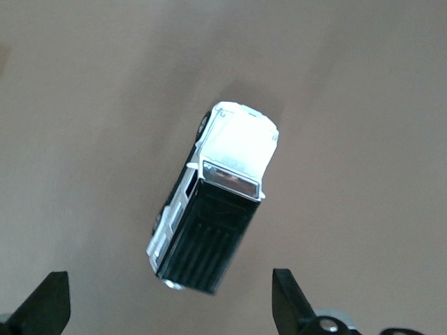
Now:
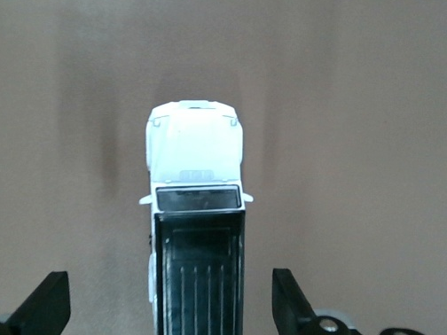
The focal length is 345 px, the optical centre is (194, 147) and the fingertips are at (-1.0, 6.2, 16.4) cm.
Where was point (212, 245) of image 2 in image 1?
[227, 217]
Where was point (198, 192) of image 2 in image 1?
[230, 176]
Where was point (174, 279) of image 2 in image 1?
[191, 229]
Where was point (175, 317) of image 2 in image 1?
[178, 256]
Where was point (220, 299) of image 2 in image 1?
[215, 257]
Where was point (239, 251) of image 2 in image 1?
[244, 228]
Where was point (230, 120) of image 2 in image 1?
[273, 135]
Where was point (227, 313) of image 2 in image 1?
[215, 269]
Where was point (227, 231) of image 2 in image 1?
[243, 211]
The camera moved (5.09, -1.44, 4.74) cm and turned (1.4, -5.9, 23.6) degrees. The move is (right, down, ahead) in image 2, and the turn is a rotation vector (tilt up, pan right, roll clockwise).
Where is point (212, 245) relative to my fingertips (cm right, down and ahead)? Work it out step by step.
Match in image 1: (227, 217)
Lens distortion: small
Without the rotation = (227, 217) rotated by (-1.4, 5.9, -23.6) degrees = (290, 200)
Parallax in x = 290 - 212 = 78 px
Pixels from centre = 290 - 194 = 96 px
Depth = (focal length * move right - pixels from centre * move ahead) / parallax = (345 * 5.09 - 96 * 4.74) / 78 = (1756.05 - 455.04) / 78 = 1301.01 / 78 = 16.7 cm
Right of the camera = (x - centre x) * depth / focal length = (212 - 194) * 16.7 / 345 = 0.9 cm
Down from the camera = (y - centre y) * depth / focal length = (245 - 147) * 16.7 / 345 = 4.7 cm
Offset = (right, down, depth) - fingertips = (0.9, 4.7, 16.7) - (-1.0, 6.2, 16.4) = (1.9, -1.5, 0.3) cm
Between the fingers? maybe
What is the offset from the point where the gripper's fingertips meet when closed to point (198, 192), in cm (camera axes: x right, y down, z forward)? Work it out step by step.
Match in image 1: (230, 176)
Lens distortion: small
Without the rotation = (230, 176) rotated by (-1.4, 5.9, -23.6) degrees = (276, 160)
Parallax in x = 276 - 198 = 78 px
Pixels from centre = 276 - 194 = 82 px
Depth = (focal length * move right - pixels from centre * move ahead) / parallax = (345 * 5.09 - 82 * 4.74) / 78 = (1756.05 - 388.68) / 78 = 1367.37 / 78 = 17.5 cm
Right of the camera = (x - centre x) * depth / focal length = (198 - 194) * 17.5 / 345 = 0.2 cm
Down from the camera = (y - centre y) * depth / focal length = (192 - 147) * 17.5 / 345 = 2.3 cm
Offset = (right, down, depth) - fingertips = (0.2, 2.3, 17.5) - (-1.0, 6.2, 16.4) = (1.2, -3.9, 1.1) cm
Between the fingers? no
